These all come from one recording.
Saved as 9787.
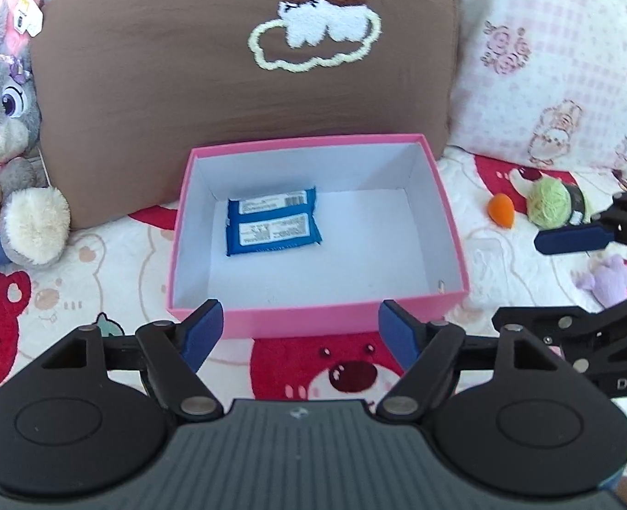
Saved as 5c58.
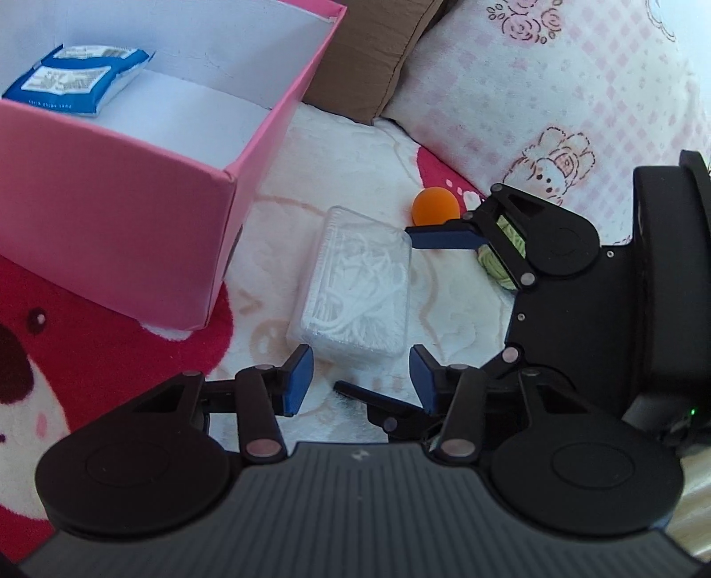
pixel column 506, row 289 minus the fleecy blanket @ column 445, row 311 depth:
54 millimeters
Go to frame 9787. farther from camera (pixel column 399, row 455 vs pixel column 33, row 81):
pixel column 33, row 81
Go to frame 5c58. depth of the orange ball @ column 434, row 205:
253 millimeters
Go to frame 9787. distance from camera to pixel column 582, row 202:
397 millimeters
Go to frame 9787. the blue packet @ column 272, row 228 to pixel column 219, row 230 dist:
80 millimeters
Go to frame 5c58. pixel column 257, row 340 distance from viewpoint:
161 millimeters
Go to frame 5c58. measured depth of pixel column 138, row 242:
79 millimeters
